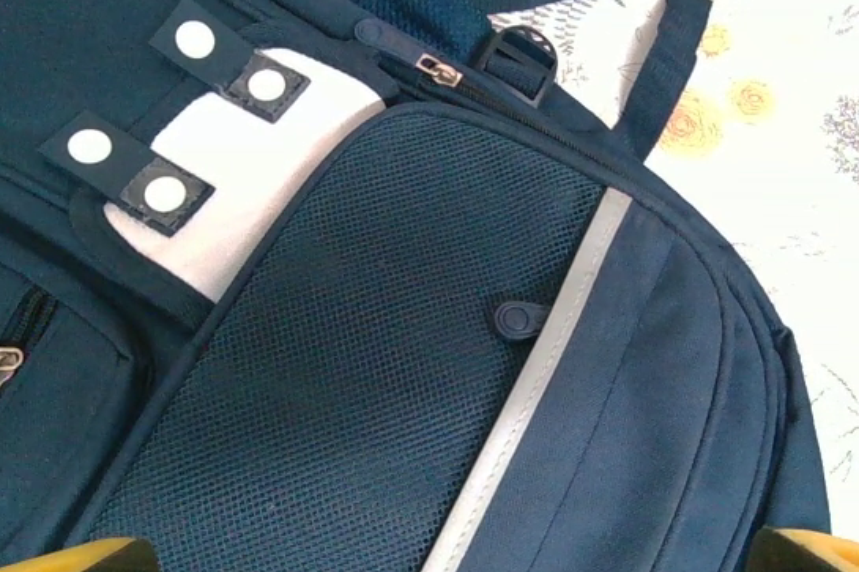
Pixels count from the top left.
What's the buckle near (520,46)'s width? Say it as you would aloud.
Three centimetres
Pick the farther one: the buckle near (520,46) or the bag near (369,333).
The buckle
